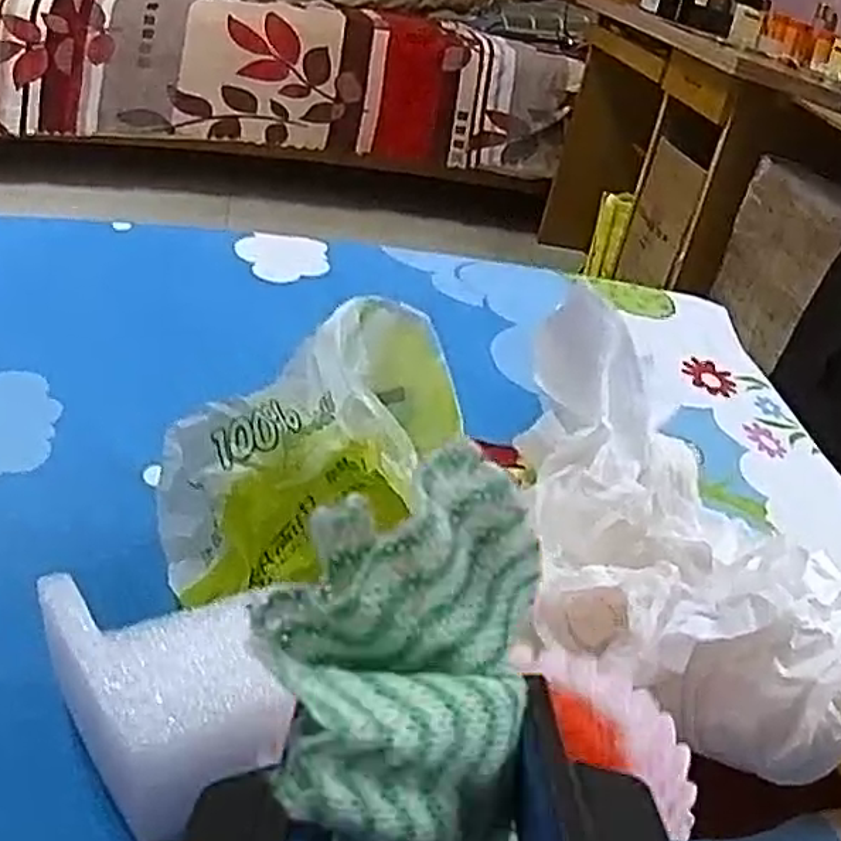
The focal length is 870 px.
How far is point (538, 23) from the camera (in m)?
2.33
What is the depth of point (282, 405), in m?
0.25
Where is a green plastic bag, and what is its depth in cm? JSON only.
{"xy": [361, 402], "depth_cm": 23.3}
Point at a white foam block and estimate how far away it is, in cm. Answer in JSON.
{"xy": [173, 702], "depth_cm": 18.8}
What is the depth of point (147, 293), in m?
0.45
